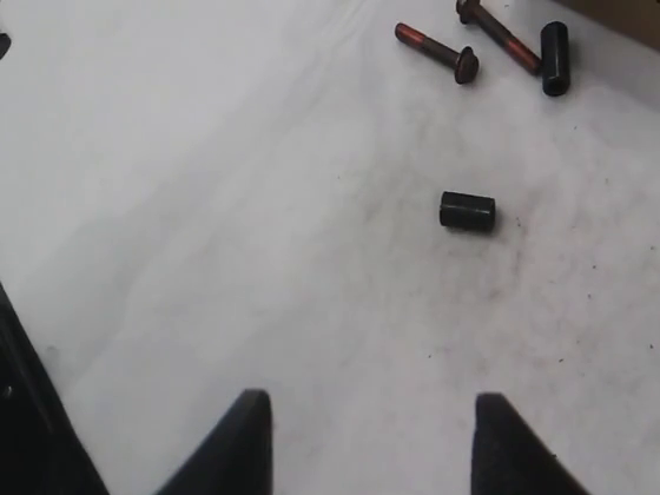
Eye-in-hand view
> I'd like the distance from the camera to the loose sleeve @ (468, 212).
The camera is 31.4 centimeters from the loose sleeve @ (468, 212).
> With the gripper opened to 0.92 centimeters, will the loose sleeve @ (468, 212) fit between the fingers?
nope
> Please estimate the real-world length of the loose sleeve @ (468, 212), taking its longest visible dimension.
Roughly 3.0 centimeters at its longest.
